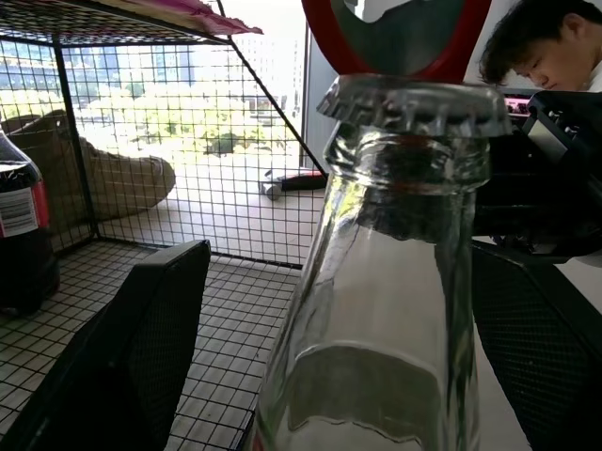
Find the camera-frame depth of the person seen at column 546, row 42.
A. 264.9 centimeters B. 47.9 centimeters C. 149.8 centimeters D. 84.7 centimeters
D.
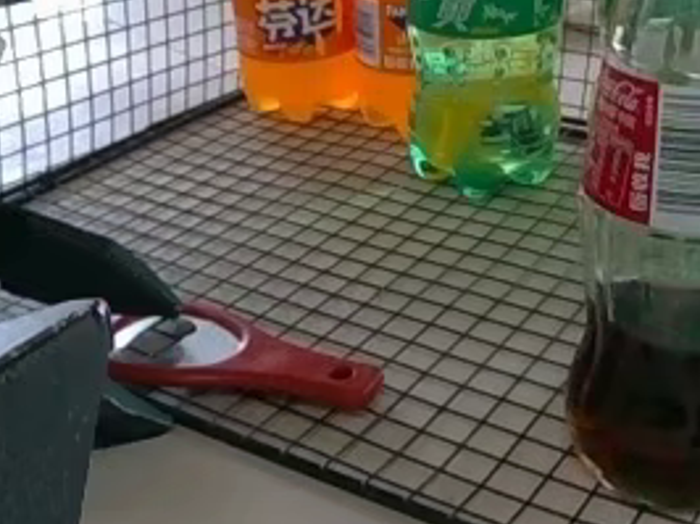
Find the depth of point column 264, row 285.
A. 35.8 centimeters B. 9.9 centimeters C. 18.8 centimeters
A.
